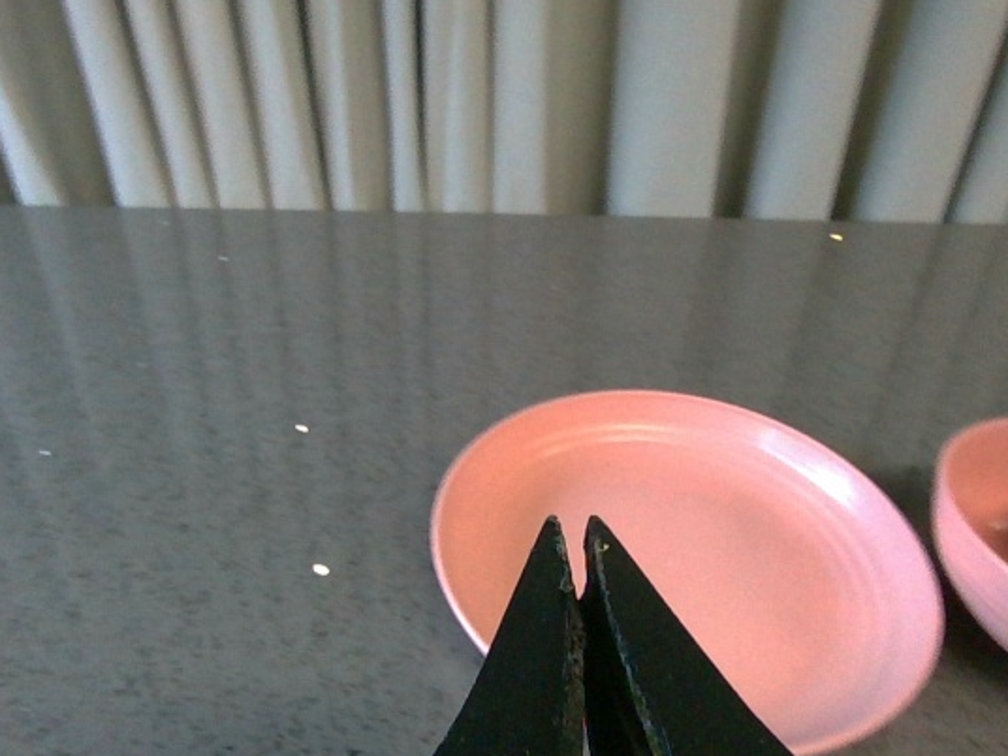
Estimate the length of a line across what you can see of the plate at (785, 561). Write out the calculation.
True span ≈ 19.4 cm
Edges: (445, 474), (940, 637)
Apparent span = √((940 − 445)² + (637 − 474)²) = 521 px
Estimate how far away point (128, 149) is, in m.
0.646
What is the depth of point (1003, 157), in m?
0.652
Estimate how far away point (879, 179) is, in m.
0.676
